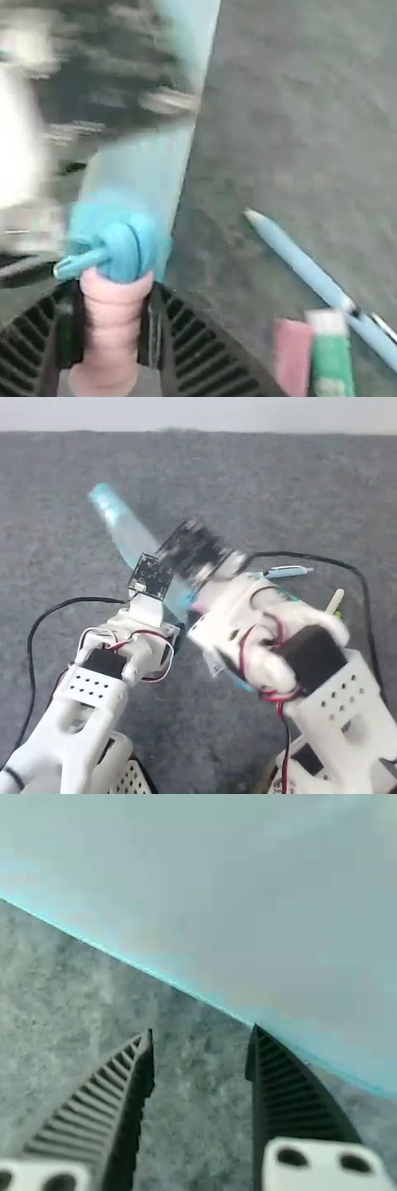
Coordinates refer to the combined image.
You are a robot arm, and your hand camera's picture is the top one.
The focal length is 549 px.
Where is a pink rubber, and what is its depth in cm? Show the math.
Position in the image: (292, 363)
Edge pixels: (274, 365), (309, 365)
Size in the image = 309 - 274 = 35 px
Actual size ~ 1.8 cm
Distance = focal length * actual size / size in the image = 549 * 1.8 / 35 = 28.2 cm
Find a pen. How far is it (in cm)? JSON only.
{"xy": [346, 297], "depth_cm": 29.9}
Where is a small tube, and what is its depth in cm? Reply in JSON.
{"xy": [334, 389], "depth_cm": 27.8}
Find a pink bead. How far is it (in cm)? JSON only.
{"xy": [110, 340], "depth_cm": 12.7}
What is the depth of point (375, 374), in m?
0.300
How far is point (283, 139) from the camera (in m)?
0.321
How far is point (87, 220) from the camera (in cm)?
13.1
